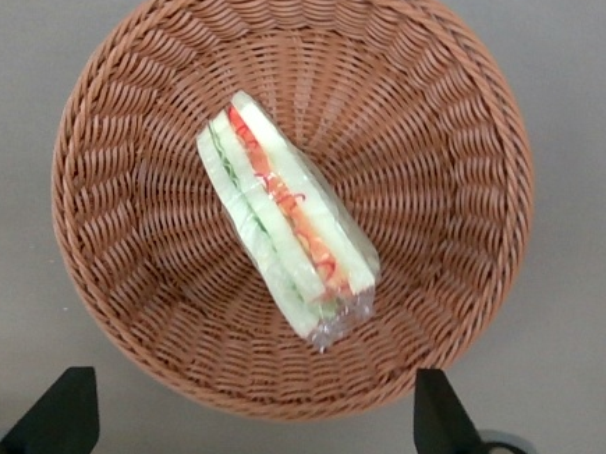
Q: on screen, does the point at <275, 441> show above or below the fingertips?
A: In the 2D image, the point at <275, 441> is below the fingertips.
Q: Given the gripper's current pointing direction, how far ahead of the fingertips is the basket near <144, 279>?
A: It's 21 cm.
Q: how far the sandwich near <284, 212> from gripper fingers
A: I estimate 13 cm.
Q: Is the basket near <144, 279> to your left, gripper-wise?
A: yes
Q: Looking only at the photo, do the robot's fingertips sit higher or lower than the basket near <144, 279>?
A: The robot's fingertips are lower in the photo.
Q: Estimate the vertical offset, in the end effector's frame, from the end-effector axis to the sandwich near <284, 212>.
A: Go 3 cm up.
